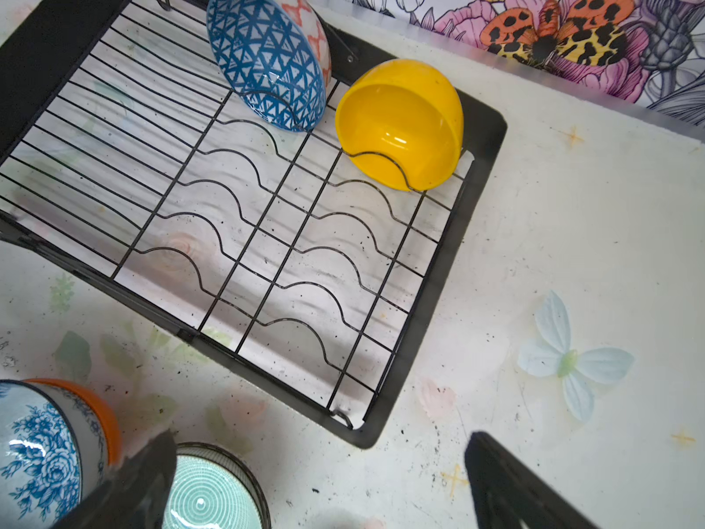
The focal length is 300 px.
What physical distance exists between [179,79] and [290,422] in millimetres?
342

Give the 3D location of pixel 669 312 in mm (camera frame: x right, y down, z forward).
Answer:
(327, 47, 343)

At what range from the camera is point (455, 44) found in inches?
15.97

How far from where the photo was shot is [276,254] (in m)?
0.275

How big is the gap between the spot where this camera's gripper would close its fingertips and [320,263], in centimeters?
19.5

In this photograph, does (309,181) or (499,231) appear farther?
(499,231)

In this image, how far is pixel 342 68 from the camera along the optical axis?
11.98 inches

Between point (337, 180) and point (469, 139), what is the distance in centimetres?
13.9

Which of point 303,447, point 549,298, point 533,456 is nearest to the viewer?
point 303,447

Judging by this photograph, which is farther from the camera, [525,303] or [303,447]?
[525,303]

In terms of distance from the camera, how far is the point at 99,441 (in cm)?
18.0

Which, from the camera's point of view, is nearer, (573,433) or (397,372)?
(397,372)

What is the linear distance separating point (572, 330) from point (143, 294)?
1.391 ft

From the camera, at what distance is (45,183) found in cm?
26.5

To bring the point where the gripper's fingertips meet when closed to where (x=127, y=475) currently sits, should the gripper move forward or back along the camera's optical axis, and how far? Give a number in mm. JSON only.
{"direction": "back", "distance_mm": 26}

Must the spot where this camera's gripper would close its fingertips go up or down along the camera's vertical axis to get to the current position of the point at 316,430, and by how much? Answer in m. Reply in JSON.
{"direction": "down", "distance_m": 0.086}

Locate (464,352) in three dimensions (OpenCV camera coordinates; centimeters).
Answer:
(10.7, 8.1, 29.8)

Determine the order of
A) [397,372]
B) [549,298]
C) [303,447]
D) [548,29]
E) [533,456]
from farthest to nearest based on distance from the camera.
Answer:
1. [548,29]
2. [549,298]
3. [533,456]
4. [303,447]
5. [397,372]

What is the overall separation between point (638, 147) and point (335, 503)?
0.487 m

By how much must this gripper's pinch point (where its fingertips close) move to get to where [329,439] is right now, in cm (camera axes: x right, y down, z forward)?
(-1.1, 9.3, 16.9)

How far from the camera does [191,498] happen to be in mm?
174

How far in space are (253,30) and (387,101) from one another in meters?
0.136

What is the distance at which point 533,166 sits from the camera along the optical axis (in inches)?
14.17

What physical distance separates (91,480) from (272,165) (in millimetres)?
266

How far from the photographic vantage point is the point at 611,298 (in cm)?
33.6

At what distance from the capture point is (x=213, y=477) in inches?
6.90

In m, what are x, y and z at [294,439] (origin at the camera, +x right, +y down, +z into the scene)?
(-0.053, 0.148, 0.255)
